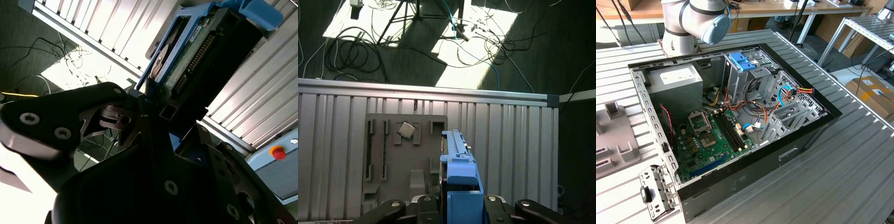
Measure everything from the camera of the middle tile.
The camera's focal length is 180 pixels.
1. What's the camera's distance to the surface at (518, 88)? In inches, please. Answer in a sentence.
In this image, the depth of the surface at (518, 88) is roughly 56.5 inches.
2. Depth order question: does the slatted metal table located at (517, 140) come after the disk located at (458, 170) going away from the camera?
yep
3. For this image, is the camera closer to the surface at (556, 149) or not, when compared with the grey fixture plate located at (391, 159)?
nope
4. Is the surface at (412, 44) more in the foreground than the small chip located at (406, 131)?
nope
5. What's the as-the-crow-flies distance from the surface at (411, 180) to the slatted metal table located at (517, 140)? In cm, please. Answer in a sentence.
Between the surface at (411, 180) and the slatted metal table located at (517, 140), the distance is 30.9 centimeters.
